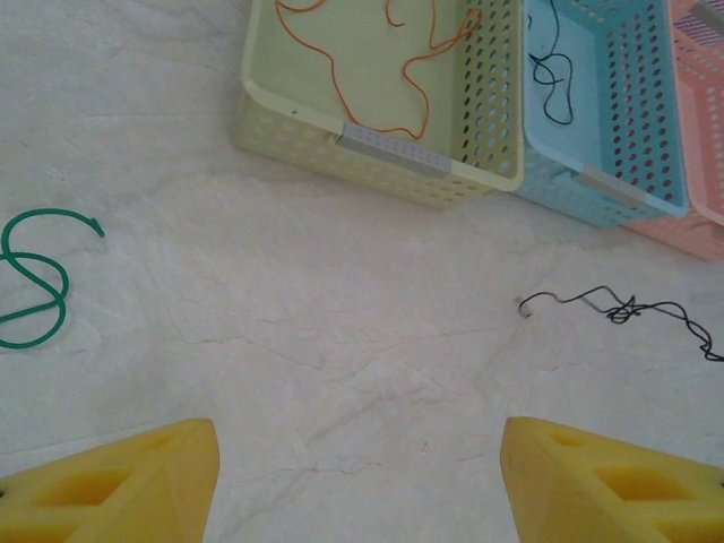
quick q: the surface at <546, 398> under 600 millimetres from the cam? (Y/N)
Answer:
Y.
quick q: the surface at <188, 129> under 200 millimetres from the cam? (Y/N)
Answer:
N.
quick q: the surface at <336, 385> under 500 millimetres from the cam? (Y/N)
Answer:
Y.
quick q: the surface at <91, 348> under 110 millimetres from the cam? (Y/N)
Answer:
N.
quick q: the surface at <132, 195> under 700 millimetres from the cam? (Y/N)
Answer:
Y.
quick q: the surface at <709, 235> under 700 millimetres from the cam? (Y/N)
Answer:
Y.
